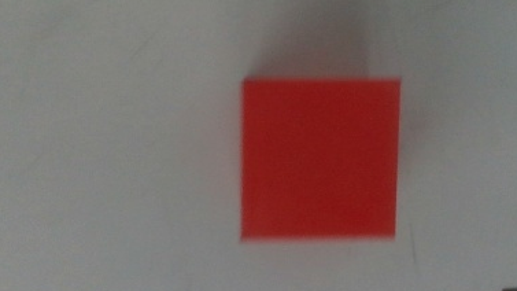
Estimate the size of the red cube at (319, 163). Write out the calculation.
Actual span ~ 4.9 cm
Opposite edges: (319, 236), (321, 79)
Apparent span = sqrt((321 - 319)**2 + (236 - 79)**2) = 157 px
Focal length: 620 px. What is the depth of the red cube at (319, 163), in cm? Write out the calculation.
Depth = focal length * actual span / apparent span = 620 * 4.9 / 157 = 19.4 cm
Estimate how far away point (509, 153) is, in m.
0.238
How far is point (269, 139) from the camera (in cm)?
19.1
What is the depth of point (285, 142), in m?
0.191
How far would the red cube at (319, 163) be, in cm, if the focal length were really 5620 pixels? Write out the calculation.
Depth = focal length * actual span / apparent span = 5620 * 4.9 / 157 = 175.4 cm
